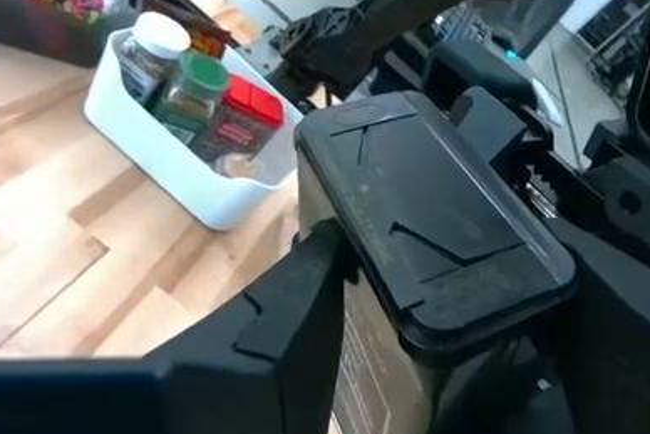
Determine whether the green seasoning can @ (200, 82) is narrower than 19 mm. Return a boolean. false
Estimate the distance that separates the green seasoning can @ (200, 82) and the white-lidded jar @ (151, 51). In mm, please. Straight line: 48 mm.
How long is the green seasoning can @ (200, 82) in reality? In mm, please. About 75 mm.
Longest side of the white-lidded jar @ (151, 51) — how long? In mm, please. It comes to about 69 mm.
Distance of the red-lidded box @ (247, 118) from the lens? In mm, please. Approximately 520 mm.
